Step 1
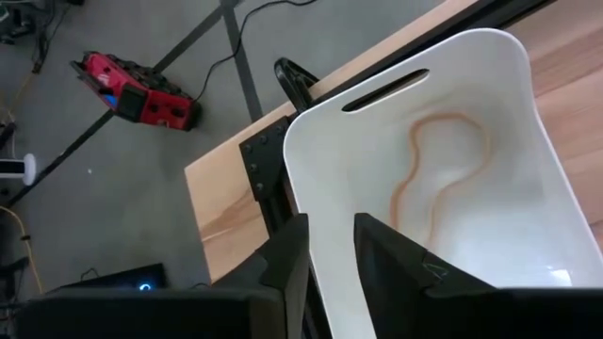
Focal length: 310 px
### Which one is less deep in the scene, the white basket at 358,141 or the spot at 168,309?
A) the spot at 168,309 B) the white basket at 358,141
A

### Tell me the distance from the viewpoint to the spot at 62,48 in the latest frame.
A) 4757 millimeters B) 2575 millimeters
B

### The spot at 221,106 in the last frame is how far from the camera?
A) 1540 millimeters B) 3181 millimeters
A

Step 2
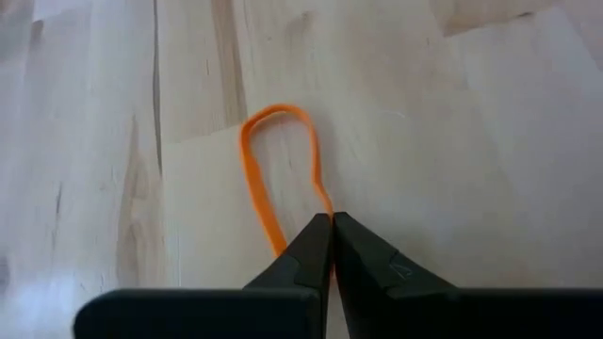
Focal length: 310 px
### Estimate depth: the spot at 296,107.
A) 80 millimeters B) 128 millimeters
B

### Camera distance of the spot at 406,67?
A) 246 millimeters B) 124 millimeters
B

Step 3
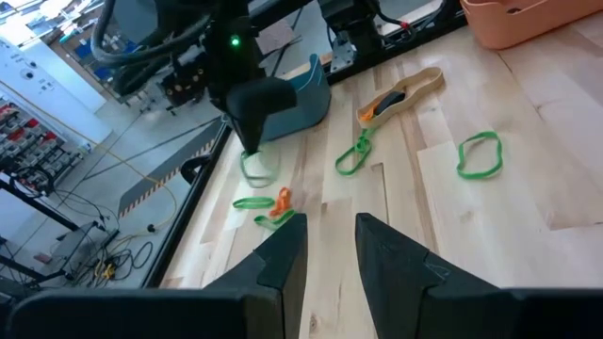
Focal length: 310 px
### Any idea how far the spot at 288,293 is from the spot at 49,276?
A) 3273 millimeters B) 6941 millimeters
A

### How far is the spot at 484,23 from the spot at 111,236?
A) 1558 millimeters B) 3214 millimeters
B

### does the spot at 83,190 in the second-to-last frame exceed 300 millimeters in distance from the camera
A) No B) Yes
A

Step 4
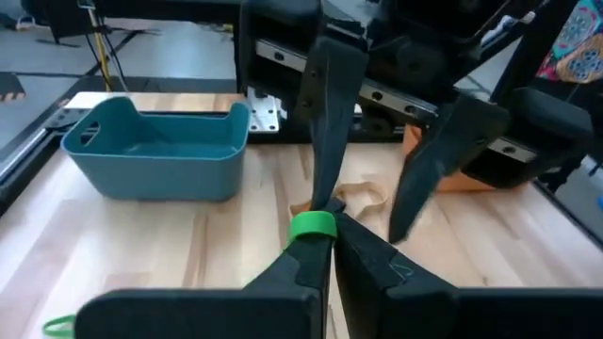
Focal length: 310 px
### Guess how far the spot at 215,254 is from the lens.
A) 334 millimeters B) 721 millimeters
A

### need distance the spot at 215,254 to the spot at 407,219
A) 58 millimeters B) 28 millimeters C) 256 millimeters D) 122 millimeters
C

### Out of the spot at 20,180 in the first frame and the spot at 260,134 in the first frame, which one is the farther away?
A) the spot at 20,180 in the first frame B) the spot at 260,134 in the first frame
A

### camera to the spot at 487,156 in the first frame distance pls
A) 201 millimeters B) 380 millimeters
A

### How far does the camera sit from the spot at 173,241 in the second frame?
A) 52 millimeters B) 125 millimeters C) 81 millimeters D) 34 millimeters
B

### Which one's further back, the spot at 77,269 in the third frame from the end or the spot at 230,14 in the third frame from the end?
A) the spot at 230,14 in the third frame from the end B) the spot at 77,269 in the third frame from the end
A

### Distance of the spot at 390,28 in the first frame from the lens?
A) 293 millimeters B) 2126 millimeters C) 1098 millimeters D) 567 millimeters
C

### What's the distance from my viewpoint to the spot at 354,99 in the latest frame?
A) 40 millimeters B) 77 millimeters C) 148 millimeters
C

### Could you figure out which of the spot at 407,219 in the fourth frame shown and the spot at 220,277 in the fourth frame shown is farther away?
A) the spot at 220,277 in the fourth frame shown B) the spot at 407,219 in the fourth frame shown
A

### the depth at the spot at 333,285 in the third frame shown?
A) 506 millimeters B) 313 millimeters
B

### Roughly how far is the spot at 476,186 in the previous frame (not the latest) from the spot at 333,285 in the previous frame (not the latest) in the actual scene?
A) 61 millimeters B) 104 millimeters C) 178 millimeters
C

